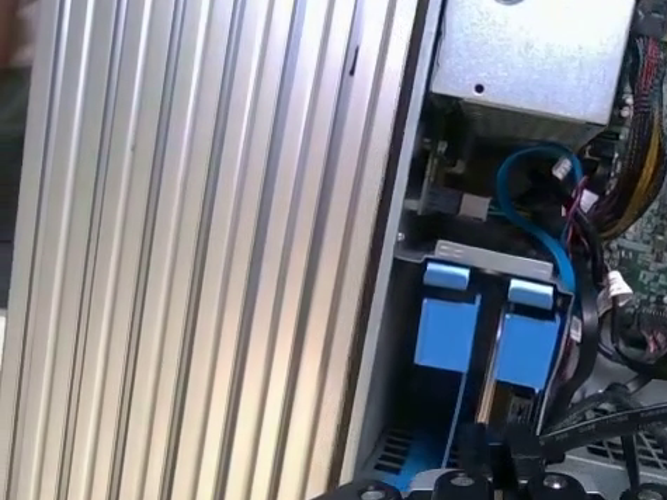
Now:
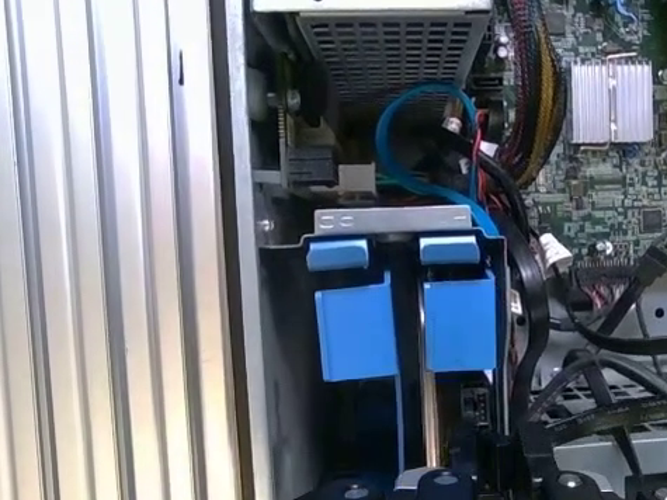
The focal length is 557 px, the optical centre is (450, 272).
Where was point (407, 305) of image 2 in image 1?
[488, 323]
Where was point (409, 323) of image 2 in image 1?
[486, 337]
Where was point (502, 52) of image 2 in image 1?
[625, 112]
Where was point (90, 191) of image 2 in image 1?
[262, 148]
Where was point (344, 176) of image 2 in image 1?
[465, 203]
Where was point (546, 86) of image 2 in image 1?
[649, 165]
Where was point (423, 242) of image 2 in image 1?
[512, 283]
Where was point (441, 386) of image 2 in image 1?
[498, 390]
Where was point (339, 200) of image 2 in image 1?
[455, 219]
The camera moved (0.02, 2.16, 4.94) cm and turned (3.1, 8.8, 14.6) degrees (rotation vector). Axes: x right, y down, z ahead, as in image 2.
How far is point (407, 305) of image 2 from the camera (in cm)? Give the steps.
Same point in image 1: (488, 323)
Lens distortion: small
Corrected for the turn = (488, 323) rotated by (-3.1, -8.8, -14.6) degrees = (419, 353)
Disparity in y = 353 − 305 = 48 px
Pixels from centre = 353 − 272 = 81 px
Depth = (focal length × move down − pixels from centre × move ahead) ÷ disparity = (557 × 2.16 − 81 × 4.94) ÷ 48 = (1203.12 − 400.14) ÷ 48 = 802.98 ÷ 48 = 16.7 cm
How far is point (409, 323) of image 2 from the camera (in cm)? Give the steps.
Same point in image 1: (486, 337)
Lens distortion: small
Corrected for the turn = (486, 337) rotated by (-3.1, -8.8, -14.6) degrees = (420, 367)
Disparity in y = 367 − 323 = 44 px
Pixels from centre = 367 − 272 = 95 px
Depth = (focal length × move down − pixels from centre × move ahead) ÷ disparity = (557 × 2.16 − 95 × 4.94) ÷ 44 = (1203.12 − 469.3) ÷ 44 = 733.82 ÷ 44 = 16.7 cm
